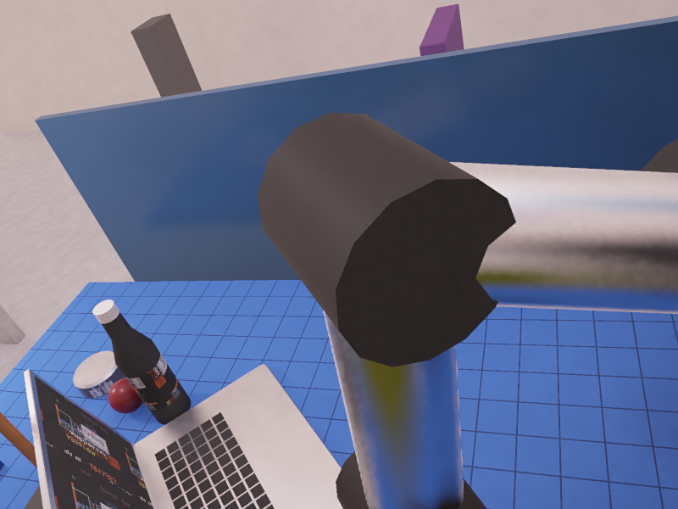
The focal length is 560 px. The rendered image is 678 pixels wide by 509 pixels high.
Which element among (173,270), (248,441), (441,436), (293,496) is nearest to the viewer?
(441,436)

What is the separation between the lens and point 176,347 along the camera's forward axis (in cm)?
103.2

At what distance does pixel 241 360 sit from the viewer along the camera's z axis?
96.2 centimetres

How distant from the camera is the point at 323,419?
82.1 cm

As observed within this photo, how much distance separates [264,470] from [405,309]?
0.569 metres

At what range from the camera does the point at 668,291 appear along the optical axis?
297 mm

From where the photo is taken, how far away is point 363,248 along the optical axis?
0.250m

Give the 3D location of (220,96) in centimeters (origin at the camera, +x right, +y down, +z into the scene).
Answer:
(-21.6, -28.8, 102.2)

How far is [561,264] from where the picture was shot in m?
0.288

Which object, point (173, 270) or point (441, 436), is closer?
point (441, 436)

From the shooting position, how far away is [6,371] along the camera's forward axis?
2334 mm

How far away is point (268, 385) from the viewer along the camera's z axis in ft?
2.901

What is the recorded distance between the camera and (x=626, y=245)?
0.938 feet

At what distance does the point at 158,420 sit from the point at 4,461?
0.274m

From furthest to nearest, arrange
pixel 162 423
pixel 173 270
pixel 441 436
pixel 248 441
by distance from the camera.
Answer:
1. pixel 173 270
2. pixel 162 423
3. pixel 248 441
4. pixel 441 436

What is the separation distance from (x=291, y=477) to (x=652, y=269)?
0.584 meters

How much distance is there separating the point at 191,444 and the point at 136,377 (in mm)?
127

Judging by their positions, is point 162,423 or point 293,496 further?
point 162,423

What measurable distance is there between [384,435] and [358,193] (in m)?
0.183

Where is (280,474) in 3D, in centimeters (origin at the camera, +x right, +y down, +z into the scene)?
(-7.9, 29.6, 75.3)

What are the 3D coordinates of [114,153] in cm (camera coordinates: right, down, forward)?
(-47.3, -21.3, 118.1)

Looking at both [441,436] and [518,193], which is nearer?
[518,193]

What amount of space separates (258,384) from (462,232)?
0.682 metres
